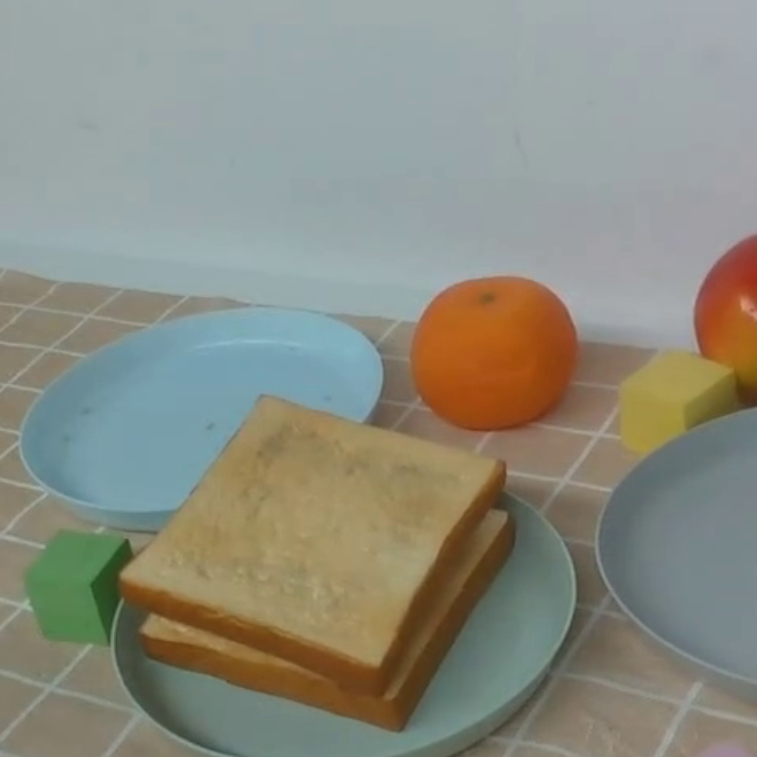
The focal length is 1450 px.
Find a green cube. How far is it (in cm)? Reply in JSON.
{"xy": [68, 581], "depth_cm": 60.8}
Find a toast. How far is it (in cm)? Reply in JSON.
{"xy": [333, 508], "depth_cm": 58.0}
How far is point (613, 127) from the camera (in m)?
0.69
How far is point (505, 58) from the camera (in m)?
0.70
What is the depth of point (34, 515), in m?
0.72
